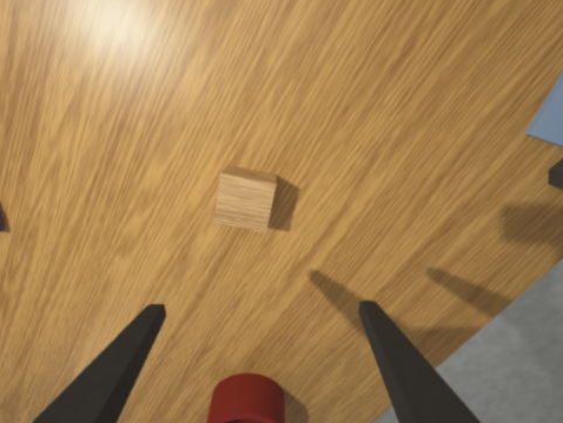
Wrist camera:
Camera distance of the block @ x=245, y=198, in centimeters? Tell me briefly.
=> Looks like 21.9 centimeters.
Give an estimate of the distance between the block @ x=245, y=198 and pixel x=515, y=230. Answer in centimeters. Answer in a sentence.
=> The distance is about 26.6 centimeters.
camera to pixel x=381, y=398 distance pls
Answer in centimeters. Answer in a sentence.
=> It's 36.2 centimeters away.
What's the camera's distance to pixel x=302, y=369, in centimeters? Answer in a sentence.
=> The camera is 33.8 centimeters from pixel x=302, y=369.
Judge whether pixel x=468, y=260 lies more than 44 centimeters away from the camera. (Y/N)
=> N
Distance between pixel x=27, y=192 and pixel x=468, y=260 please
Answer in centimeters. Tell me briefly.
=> approx 43.0 centimeters
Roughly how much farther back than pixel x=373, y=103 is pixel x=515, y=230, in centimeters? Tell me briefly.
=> About 4.6 centimeters further away.
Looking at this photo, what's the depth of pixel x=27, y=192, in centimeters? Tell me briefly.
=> Somewhere near 24.7 centimeters.
